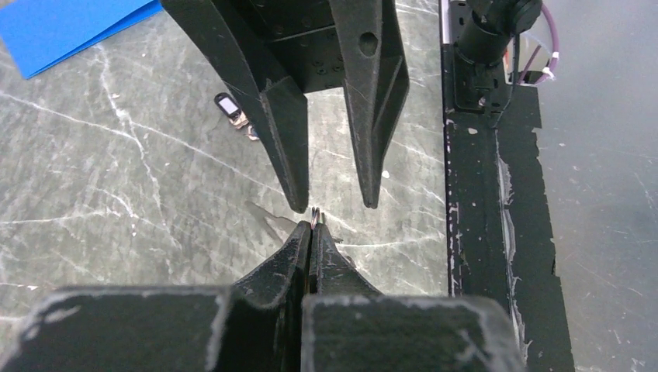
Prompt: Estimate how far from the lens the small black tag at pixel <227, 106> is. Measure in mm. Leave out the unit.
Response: 447

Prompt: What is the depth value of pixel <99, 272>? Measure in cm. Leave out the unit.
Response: 37.2

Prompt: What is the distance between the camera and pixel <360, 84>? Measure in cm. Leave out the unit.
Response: 14.3

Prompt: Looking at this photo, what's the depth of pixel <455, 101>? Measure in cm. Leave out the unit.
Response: 43.9

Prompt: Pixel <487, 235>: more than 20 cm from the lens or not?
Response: Yes.

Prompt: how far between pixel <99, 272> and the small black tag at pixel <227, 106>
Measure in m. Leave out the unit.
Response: 0.249

